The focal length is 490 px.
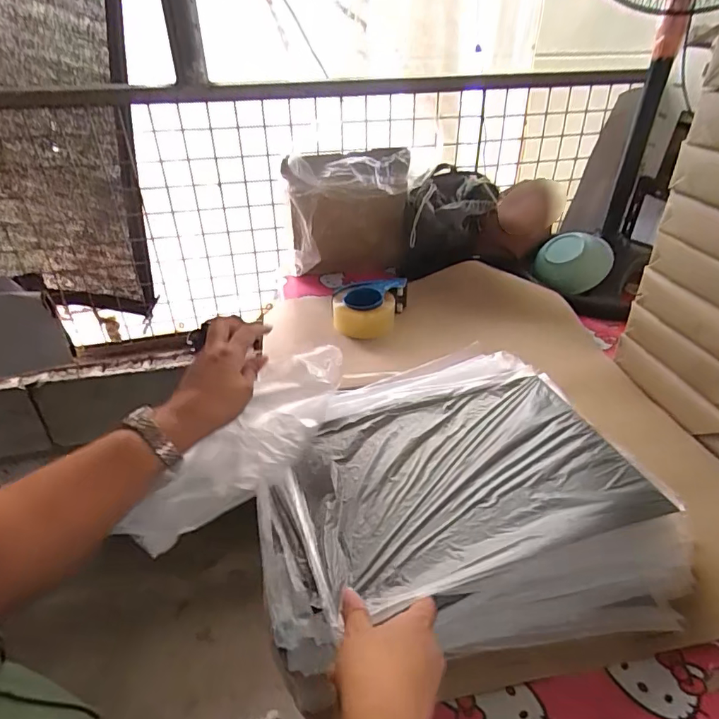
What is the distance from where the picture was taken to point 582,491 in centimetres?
53.2

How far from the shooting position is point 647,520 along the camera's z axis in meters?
0.506

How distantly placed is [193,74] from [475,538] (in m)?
0.884

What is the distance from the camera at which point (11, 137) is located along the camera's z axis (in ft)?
3.205

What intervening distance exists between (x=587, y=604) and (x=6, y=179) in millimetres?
1238

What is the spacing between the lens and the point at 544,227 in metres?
1.193

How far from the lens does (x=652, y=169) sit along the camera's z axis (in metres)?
1.199

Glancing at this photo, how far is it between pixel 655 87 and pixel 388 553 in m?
0.957

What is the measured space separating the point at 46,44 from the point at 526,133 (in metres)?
1.059

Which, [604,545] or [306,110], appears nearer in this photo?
[604,545]

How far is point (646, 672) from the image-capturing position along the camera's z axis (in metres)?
0.460

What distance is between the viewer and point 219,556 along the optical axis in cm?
135.9

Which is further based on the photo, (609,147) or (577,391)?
(609,147)

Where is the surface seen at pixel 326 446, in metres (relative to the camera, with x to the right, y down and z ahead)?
(-0.040, 0.105, 0.587)

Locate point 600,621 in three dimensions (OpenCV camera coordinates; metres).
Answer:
(0.236, 0.257, 0.478)

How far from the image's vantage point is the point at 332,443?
23.27 inches

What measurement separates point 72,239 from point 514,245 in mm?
1012

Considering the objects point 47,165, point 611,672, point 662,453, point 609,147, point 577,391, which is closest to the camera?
point 611,672

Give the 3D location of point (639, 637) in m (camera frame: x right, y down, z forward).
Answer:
(0.273, 0.271, 0.476)

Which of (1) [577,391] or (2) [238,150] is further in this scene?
(2) [238,150]

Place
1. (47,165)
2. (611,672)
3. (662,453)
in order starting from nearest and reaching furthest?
(611,672)
(662,453)
(47,165)

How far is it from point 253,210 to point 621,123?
2.906 feet

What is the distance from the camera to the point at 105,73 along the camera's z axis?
105.6 centimetres
